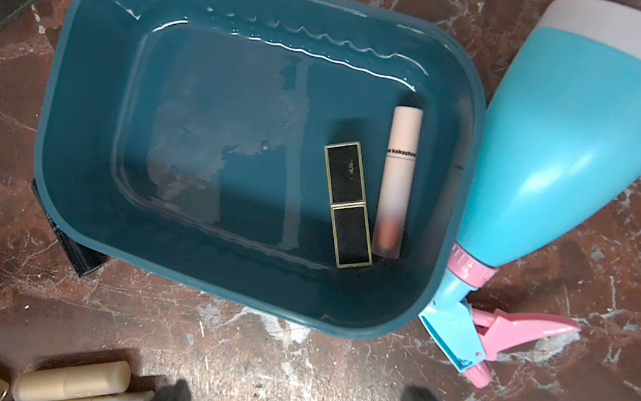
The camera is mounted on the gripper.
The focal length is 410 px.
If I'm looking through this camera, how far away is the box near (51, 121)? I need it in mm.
Around 232 mm.
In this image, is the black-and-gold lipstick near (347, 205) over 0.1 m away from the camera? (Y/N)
Y.
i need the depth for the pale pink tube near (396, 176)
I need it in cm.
Around 26.4 cm.
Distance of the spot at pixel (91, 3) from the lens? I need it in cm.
Around 23.0 cm.
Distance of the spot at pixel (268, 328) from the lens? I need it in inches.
Around 11.8 in.
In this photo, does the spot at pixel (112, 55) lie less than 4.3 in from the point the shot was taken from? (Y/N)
N.
